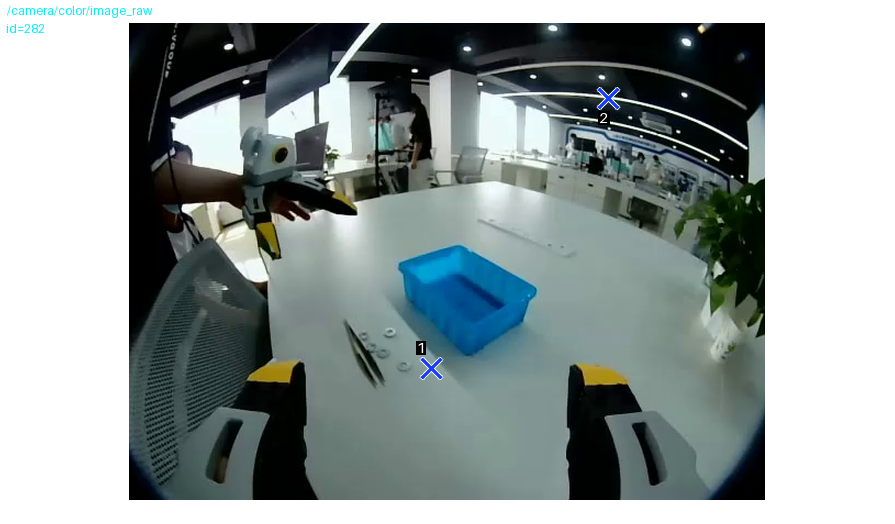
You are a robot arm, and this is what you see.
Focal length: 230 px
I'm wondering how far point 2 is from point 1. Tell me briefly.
It's about 5.51 metres.
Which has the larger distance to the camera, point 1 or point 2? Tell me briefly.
It's point 2.
